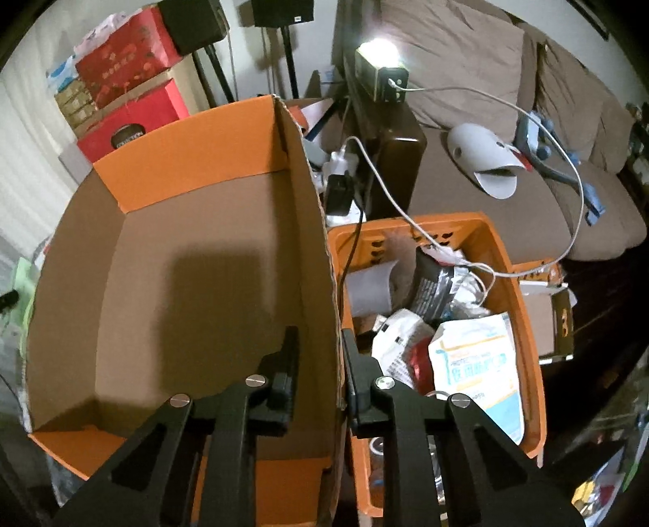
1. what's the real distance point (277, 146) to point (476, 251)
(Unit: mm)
Around 304 mm, point to point.
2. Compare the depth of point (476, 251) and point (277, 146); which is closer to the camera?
It's point (277, 146).
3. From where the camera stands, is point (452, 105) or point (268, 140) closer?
point (268, 140)
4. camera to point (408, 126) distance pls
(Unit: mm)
Roughly 330 mm from the viewpoint.
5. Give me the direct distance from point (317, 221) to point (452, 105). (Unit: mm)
My estimate is 718 mm.
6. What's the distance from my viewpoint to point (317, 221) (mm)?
126 mm or so.
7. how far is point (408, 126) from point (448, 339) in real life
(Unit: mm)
I'd say 316 mm.
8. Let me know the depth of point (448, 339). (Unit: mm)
It's 220 mm away.
